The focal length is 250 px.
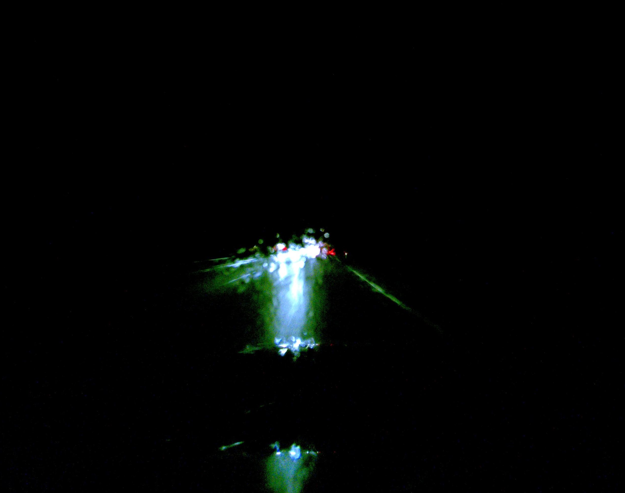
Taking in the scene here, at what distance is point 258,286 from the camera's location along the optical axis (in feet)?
30.2

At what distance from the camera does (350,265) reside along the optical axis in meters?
17.1

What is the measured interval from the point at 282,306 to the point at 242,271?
40.0ft

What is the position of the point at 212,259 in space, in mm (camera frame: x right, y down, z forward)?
(-7021, 912, 17450)

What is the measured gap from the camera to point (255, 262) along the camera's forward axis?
2479 cm

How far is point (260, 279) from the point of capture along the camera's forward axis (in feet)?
37.8

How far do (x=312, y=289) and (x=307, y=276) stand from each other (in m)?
3.73

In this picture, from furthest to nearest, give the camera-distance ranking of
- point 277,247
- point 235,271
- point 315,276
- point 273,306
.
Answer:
1. point 277,247
2. point 235,271
3. point 315,276
4. point 273,306

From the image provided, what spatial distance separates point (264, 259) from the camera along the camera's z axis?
2692cm

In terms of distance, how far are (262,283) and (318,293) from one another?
340 cm

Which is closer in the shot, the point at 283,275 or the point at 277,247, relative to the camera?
the point at 283,275

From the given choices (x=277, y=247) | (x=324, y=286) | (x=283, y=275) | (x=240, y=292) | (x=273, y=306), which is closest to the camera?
(x=273, y=306)

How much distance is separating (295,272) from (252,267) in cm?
684

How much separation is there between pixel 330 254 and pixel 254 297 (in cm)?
2180

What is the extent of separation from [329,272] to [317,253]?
1471 centimetres

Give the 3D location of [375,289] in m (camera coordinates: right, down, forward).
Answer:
(2.20, 1.49, 8.59)

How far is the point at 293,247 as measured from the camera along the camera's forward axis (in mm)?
28545

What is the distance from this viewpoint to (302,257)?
28.7 meters

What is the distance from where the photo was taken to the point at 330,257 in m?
28.7

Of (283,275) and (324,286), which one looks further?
(283,275)

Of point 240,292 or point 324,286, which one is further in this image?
point 324,286

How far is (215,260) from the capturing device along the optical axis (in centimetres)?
1782

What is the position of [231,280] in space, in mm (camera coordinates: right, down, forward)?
(-3799, 1583, 11726)
